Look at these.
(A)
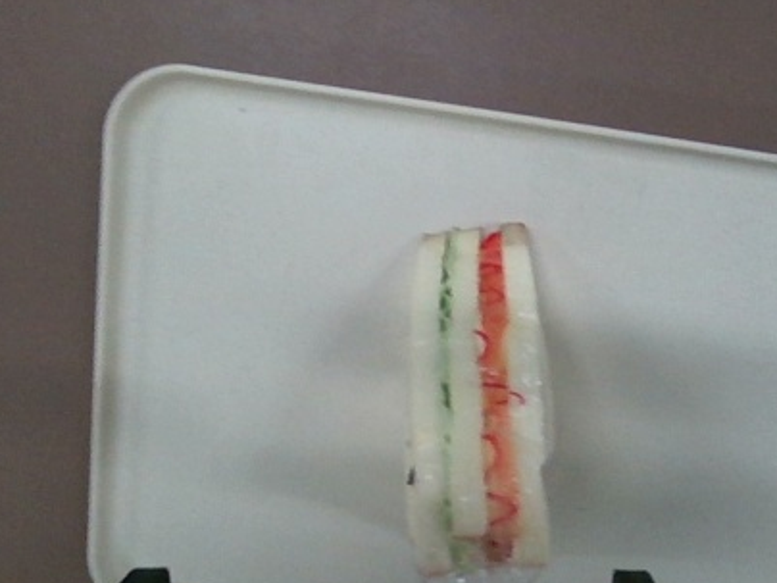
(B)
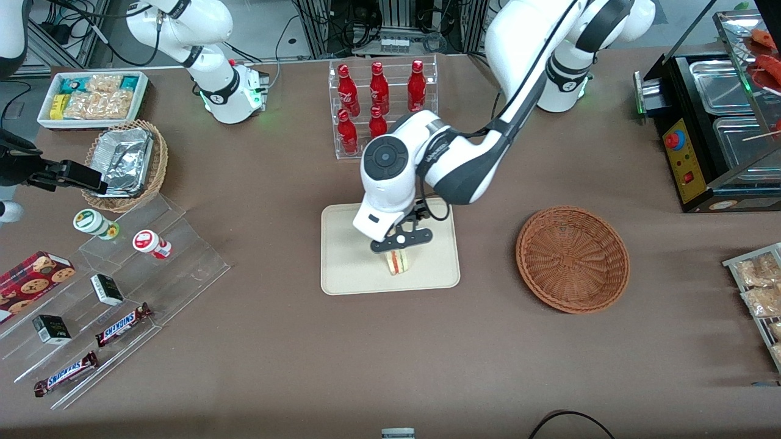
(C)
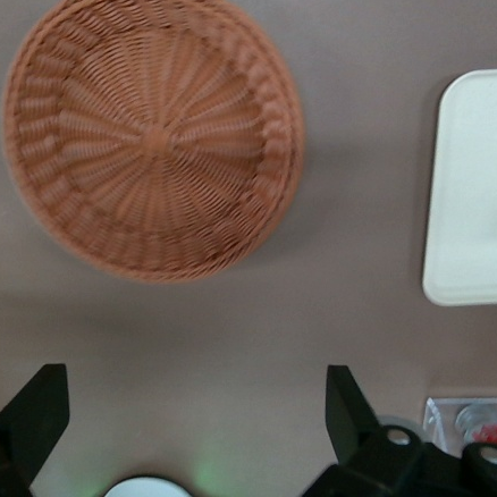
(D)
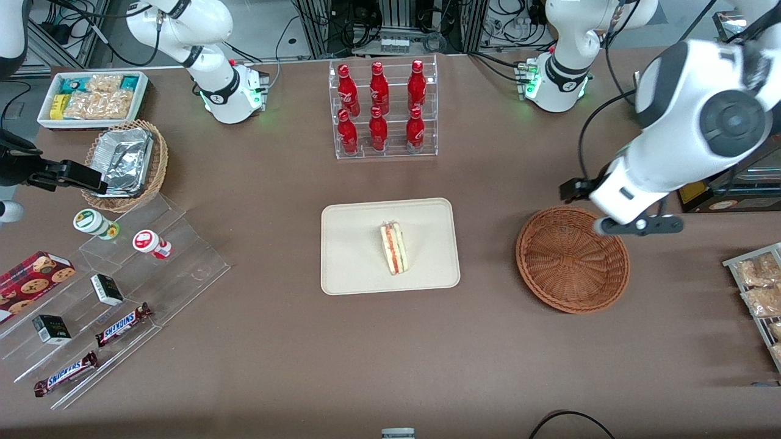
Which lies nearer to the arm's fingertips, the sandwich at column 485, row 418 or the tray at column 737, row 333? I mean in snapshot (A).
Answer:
the sandwich
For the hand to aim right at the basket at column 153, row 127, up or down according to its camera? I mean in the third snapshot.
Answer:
up
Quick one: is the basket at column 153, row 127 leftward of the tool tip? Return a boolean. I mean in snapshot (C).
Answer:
true
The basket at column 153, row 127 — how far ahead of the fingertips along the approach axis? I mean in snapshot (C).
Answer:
32.1 cm
